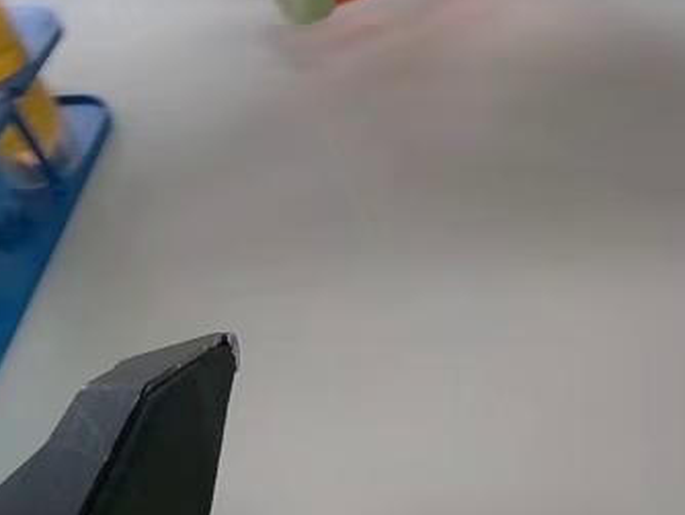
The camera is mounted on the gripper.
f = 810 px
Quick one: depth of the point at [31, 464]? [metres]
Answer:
0.070 m
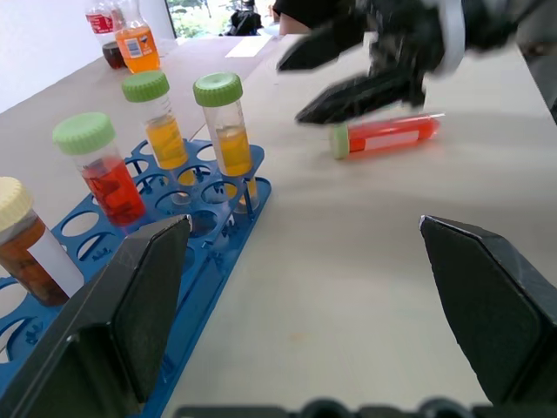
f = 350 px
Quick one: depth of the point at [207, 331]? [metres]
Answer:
0.235 m
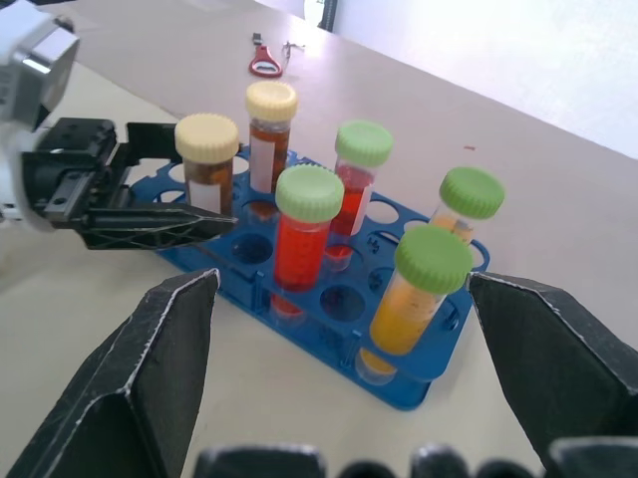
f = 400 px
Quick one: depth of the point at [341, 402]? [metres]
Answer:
0.239 m
